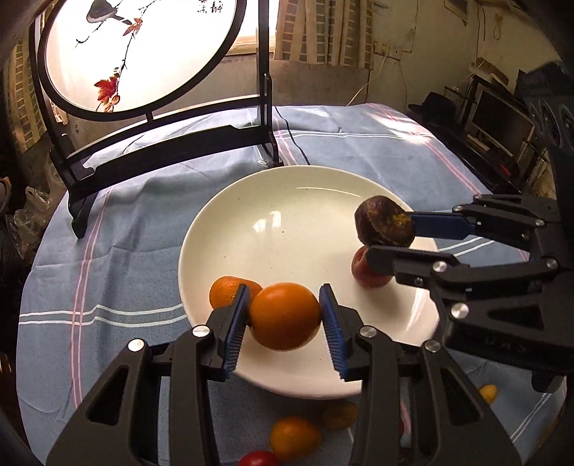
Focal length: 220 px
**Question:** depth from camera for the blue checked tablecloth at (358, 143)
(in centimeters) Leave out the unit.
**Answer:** 39.5

